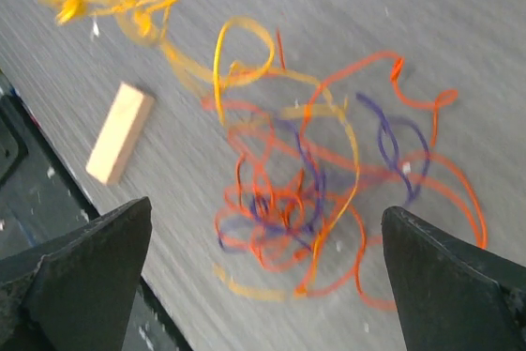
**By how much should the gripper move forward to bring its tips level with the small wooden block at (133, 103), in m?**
It's 0.15 meters.

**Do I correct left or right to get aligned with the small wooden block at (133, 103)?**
My answer: left.

